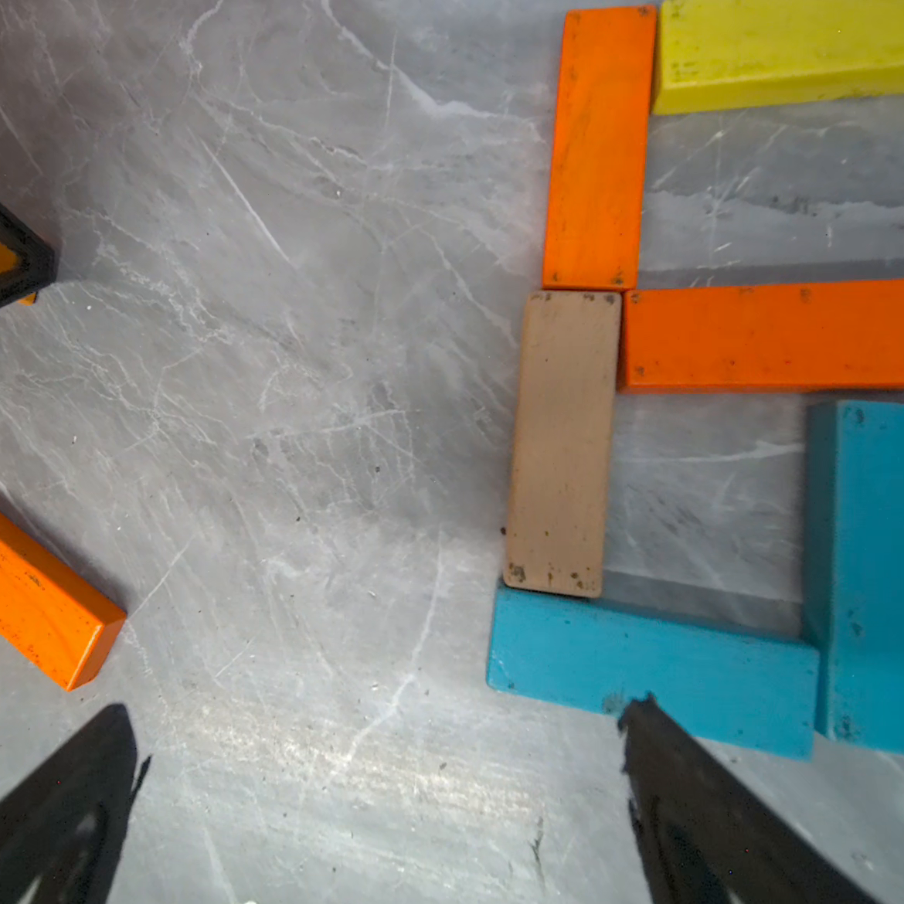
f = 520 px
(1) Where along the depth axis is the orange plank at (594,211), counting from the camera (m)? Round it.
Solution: The depth is 0.17 m.
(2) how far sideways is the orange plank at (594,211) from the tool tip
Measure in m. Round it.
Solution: Roughly 0.07 m to the right.
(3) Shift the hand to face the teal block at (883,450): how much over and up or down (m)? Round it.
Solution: The offset is 0.14 m to the right and 0.02 m up.
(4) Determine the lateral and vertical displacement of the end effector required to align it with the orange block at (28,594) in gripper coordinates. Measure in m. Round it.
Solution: To center the orange block at (28,594) on the tool axis, the gripper moves 0.14 m to the left and 0.05 m down.
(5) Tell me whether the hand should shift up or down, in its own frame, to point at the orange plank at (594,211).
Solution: In the gripper's own frame, pointing straight at the orange plank at (594,211) requires the gripper to move up.
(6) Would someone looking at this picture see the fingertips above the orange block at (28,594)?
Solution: No.
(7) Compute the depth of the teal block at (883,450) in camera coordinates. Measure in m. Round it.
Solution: Roughly 0.15 m.
